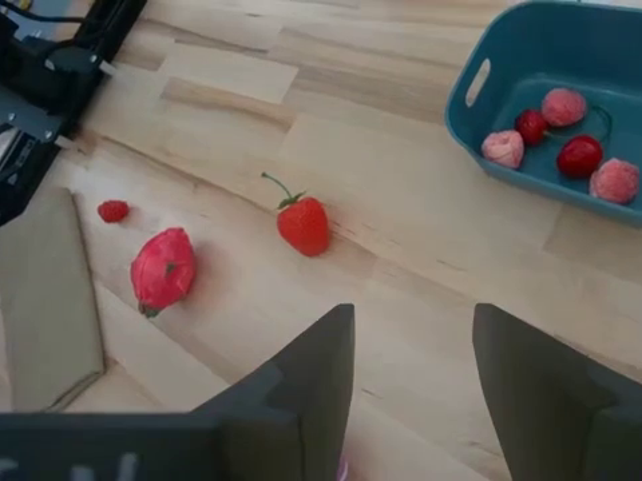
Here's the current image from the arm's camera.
Input: Would pulling the small red fruit located at (579, 158) to the right bring it closer to the centre of the photo?
Output: No.
Input: Which side edge, right or left, would the small red fruit located at (579, 158) leave the frame through if it took the longest horizontal path out?
Output: Left.
